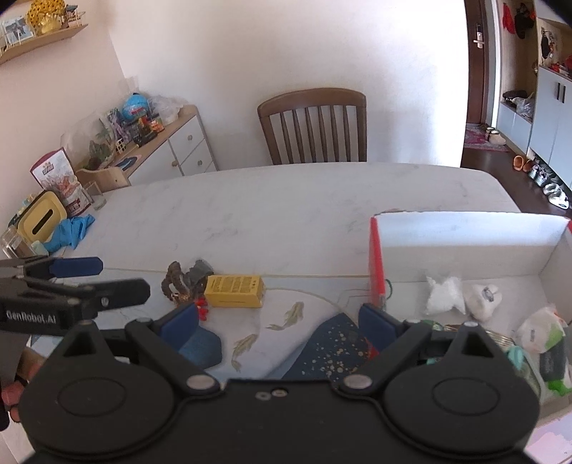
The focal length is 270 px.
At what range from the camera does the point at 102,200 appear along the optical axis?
678mm

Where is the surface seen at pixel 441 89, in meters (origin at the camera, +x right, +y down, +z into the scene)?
(0.723, -0.695, 0.885)

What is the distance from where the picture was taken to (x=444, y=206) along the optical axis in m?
0.39

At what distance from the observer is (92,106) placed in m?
0.87

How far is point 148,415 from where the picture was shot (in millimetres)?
41

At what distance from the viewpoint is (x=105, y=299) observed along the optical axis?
14.4 centimetres

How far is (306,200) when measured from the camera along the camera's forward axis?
0.48m

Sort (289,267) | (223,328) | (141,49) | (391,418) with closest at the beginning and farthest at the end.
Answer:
(391,418)
(223,328)
(289,267)
(141,49)

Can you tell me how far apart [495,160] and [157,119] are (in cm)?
261.8

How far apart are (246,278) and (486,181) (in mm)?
508

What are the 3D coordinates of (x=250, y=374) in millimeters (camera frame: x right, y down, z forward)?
(-34, 148, 272)

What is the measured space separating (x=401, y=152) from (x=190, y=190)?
104.0cm

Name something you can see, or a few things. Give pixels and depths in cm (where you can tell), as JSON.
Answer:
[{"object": "green-and-white pack", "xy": [547, 342]}, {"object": "glass", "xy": [95, 196]}, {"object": "white plastic packet", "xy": [443, 294], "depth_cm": 26.0}, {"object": "yellow tissue holder", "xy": [41, 221]}, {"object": "red box", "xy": [375, 257], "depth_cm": 22.2}, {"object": "blue glove", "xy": [72, 232], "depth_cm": 55.7}]

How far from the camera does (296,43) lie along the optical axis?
87.9 centimetres

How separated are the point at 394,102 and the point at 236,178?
0.88 metres

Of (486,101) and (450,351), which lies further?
(486,101)

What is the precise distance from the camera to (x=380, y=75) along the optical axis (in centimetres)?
91.7

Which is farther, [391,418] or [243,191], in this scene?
[243,191]
